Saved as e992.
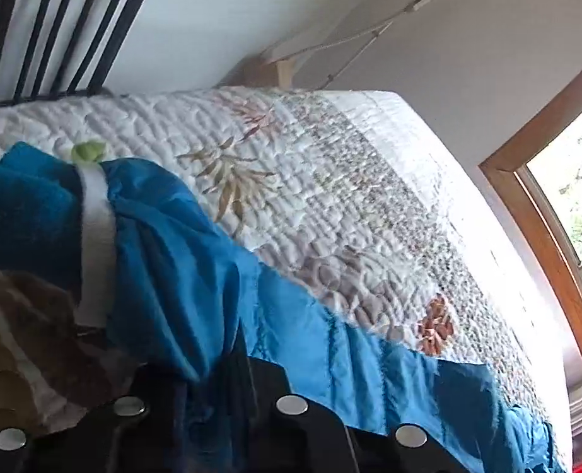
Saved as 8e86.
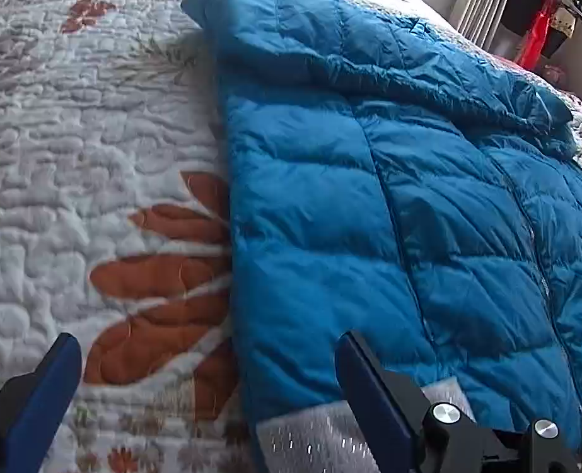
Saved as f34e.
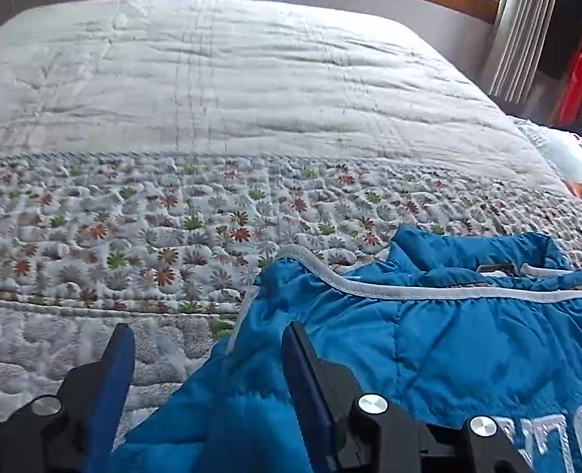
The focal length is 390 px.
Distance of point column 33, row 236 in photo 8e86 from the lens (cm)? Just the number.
17.3
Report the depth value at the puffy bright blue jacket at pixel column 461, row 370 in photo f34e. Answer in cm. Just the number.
15.4
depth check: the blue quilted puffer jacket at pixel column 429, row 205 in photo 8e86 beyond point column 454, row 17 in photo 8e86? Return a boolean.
False
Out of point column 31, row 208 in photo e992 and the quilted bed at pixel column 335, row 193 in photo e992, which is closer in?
point column 31, row 208 in photo e992
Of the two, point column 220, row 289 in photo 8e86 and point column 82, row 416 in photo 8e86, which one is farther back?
point column 220, row 289 in photo 8e86
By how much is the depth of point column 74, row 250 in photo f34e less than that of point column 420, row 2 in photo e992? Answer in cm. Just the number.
126.2
